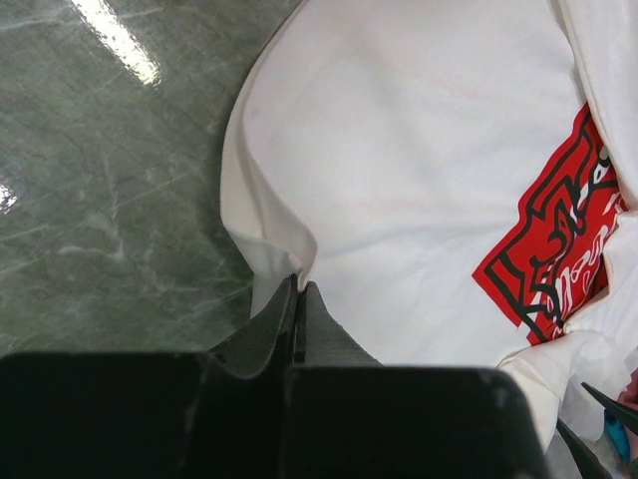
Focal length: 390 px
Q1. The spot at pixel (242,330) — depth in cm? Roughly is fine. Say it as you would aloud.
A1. Nine centimetres

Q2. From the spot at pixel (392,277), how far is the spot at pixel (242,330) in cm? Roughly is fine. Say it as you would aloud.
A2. Eighteen centimetres

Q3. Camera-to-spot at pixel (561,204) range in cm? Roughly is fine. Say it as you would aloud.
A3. Thirty-three centimetres

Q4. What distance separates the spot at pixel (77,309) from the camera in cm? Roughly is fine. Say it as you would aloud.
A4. Seventeen centimetres

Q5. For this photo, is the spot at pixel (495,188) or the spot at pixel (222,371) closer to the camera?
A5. The spot at pixel (222,371)

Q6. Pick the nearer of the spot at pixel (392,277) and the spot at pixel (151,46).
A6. The spot at pixel (151,46)

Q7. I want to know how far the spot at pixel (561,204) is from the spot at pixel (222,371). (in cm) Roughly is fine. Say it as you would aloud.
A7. Thirty-seven centimetres

